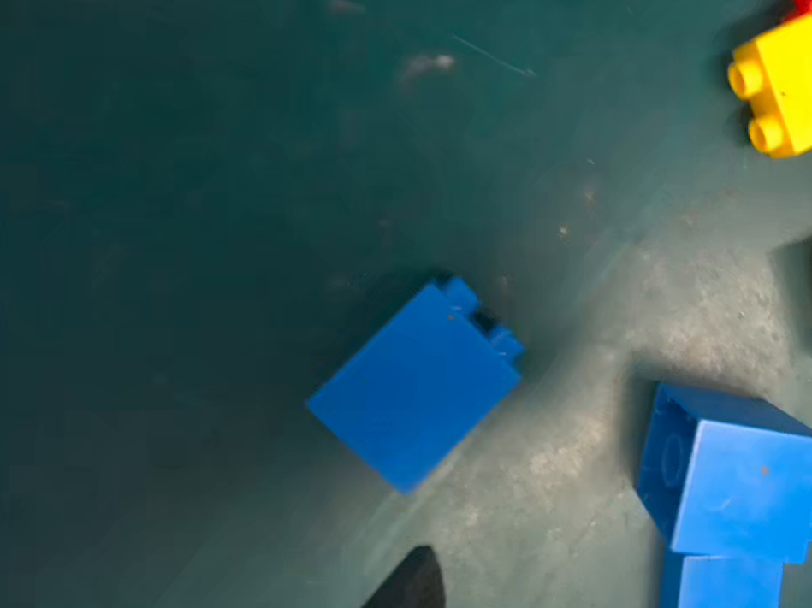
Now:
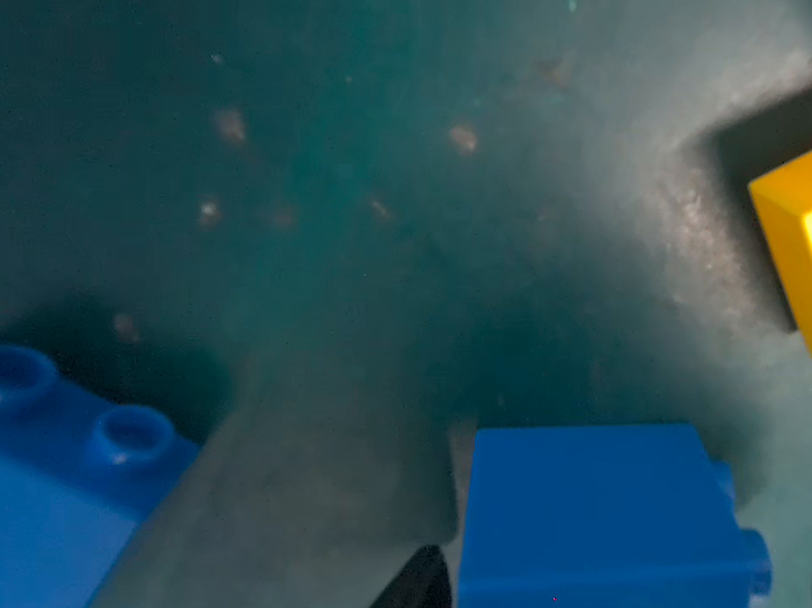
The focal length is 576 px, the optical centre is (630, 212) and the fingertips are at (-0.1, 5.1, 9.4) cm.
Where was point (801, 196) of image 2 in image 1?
out of view
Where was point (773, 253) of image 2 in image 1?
out of view
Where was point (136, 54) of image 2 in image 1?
[558, 152]
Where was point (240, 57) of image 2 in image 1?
[601, 162]
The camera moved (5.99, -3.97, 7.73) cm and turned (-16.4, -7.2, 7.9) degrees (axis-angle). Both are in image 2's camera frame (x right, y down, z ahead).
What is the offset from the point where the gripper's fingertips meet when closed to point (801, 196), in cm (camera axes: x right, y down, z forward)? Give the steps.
Same point in image 1: out of view, so can't triangulate
Depth by eye: about 8.3 cm
Right of the camera = (x - centre x) * depth / focal length = (801 - 630) * 8.3 / 576 = 2.5 cm
Down from the camera = (y - centre y) * depth / focal length = (196 - 212) * 8.3 / 576 = -0.2 cm
From the fingertips = (right, down, depth) - fingertips = (2.5, -0.2, 8.3) - (-0.1, 5.1, 9.4) = (2.6, -5.3, -1.1) cm
If I closed now, would that point be between the fingertips? no
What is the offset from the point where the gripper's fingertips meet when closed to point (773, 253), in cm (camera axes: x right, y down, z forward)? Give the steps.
Same point in image 1: out of view, so can't triangulate
Depth by eye: about 9.7 cm
Right of the camera = (x - centre x) * depth / focal length = (773 - 630) * 9.7 / 576 = 2.4 cm
Down from the camera = (y - centre y) * depth / focal length = (253 - 212) * 9.7 / 576 = 0.7 cm
From the fingertips = (right, down, depth) - fingertips = (2.4, 0.7, 9.7) - (-0.1, 5.1, 9.4) = (2.5, -4.4, 0.3) cm
If I closed now, would that point be between the fingertips? no
